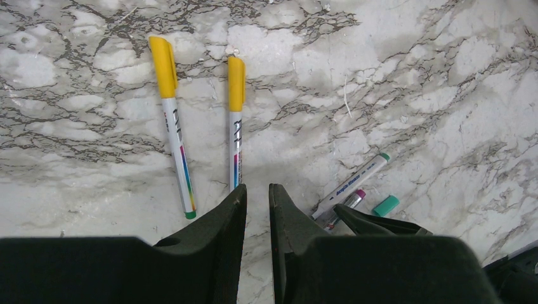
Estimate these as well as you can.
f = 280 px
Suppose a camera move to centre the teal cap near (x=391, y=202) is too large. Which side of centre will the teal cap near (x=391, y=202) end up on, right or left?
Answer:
Left.
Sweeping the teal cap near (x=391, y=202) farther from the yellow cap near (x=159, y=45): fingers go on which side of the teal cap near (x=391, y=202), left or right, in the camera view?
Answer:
Left.
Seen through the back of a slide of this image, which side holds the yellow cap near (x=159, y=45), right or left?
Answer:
Right.
